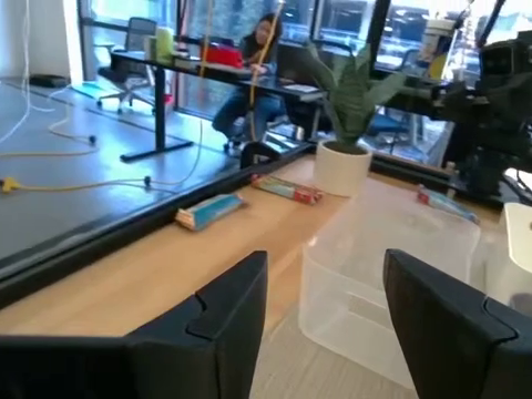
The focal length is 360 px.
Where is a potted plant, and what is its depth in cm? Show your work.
Pixel: (357, 93)
Opposite edges: (355, 55), (362, 184)
Size in pixels = √((362 - 355)² + (184 - 55)²) = 129 px
Real size ≈ 21.2 cm
Distance = focal length · real size / size in pixels = 360 · 21.2 / 129 = 59.2 cm
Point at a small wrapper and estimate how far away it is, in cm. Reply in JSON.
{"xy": [194, 217], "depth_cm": 45.1}
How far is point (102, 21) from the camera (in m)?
4.312
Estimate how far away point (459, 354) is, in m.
0.065
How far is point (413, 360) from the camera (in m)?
0.084
